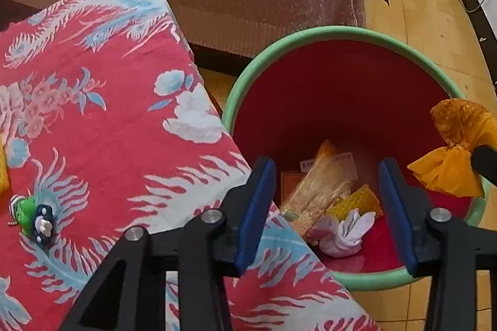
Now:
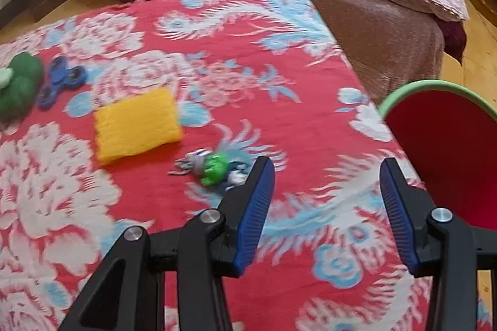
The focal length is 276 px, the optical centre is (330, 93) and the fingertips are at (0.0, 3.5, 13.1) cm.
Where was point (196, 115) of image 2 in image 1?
[19, 153]
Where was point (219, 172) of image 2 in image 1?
[24, 221]
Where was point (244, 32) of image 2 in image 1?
[71, 35]
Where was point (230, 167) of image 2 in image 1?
[37, 213]
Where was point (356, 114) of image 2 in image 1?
[175, 107]
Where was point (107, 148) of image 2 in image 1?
out of view
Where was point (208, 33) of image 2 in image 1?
[42, 48]
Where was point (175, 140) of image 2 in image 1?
[6, 187]
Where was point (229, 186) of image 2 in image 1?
[38, 236]
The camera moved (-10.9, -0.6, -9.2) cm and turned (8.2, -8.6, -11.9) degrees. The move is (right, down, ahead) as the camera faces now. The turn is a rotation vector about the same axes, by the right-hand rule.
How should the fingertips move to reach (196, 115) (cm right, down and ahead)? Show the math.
Same point in image 1: (19, 153)
Lens distortion: too large to triangulate
Depth ≈ 22.3 cm
Right of the camera ≈ -11.9 cm
Down from the camera ≈ 1.9 cm
From the fingertips = (right, down, depth) − fingertips = (-11.9, 1.9, 22.3) − (0.0, 3.5, 13.1) = (-11.9, -1.6, 9.2) cm
Would closing now pinch that exact spot? no
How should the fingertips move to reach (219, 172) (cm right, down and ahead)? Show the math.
Same point in image 1: (24, 221)
Lens distortion: too large to triangulate
Depth ≈ 18.1 cm
Right of the camera ≈ -8.0 cm
Down from the camera ≈ 5.7 cm
From the fingertips = (right, down, depth) − fingertips = (-8.0, 5.7, 18.1) − (0.0, 3.5, 13.1) = (-8.0, 2.2, 5.0) cm
Would closing now pinch that exact spot? no
